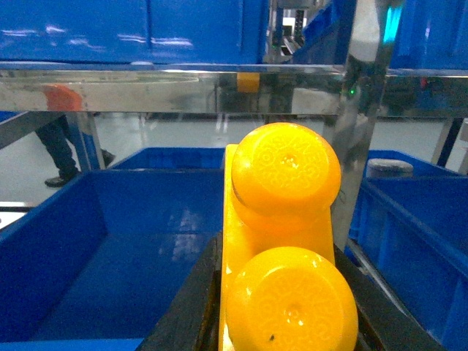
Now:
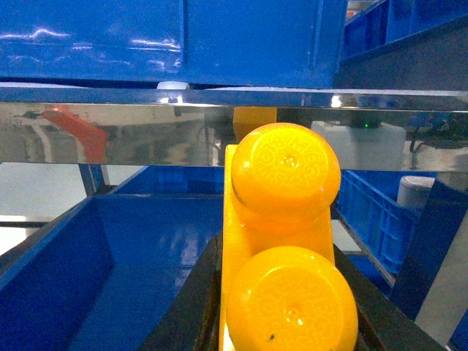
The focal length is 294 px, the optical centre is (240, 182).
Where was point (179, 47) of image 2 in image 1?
[144, 38]
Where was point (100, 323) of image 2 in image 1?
[95, 275]
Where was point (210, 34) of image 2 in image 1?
[167, 28]
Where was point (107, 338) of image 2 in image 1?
[101, 285]
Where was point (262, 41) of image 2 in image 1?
[205, 33]
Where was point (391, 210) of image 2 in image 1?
hidden
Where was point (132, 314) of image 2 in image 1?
[122, 268]
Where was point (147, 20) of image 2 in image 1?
[121, 19]
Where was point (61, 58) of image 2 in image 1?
[61, 46]
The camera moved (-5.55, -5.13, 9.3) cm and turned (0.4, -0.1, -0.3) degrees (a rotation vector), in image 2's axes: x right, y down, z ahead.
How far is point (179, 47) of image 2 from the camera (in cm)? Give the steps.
Match in image 1: (144, 38)
Lens distortion: small
Corrected for the turn = (144, 38) rotated by (-0.4, 0.1, 0.3) degrees = (146, 40)
Parallax in x = 146 - 179 = -33 px
Pixels from centre = 146 - 240 = -94 px
Depth = (focal length * move right - pixels from centre * move ahead) / parallax = (294 * (-5.55) - (-94) * 9.3) / (-33) = (-1631.7 - (-874.2)) / (-33) = -757.5 / (-33) = 23.0 cm
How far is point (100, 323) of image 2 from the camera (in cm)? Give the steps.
Match in image 1: (95, 275)
Lens distortion: small
Corrected for the turn = (95, 275) rotated by (-0.4, 0.1, 0.3) degrees = (95, 276)
Parallax in y = 276 - 323 = -47 px
Pixels from centre = 276 - 182 = 94 px
Depth = (focal length * move down - pixels from centre * move ahead) / parallax = (294 * (-5.13) - 94 * 9.3) / (-47) = (-1508.22 - 874.2) / (-47) = -2382.42 / (-47) = 50.7 cm
